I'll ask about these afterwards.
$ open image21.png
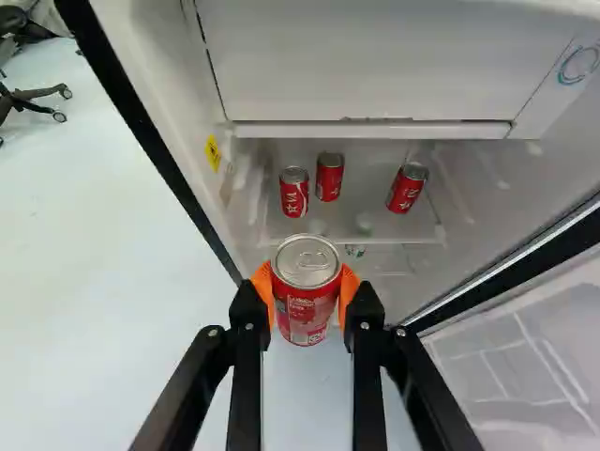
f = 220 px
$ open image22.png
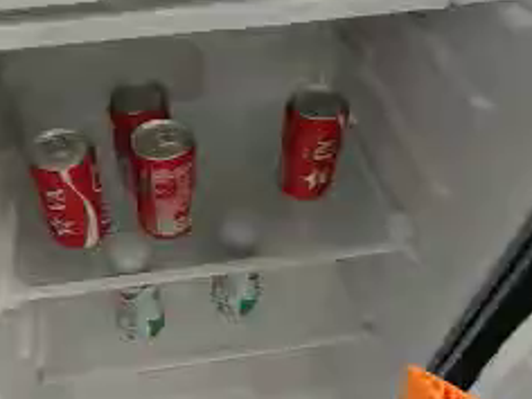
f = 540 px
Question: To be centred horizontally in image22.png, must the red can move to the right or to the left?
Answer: right

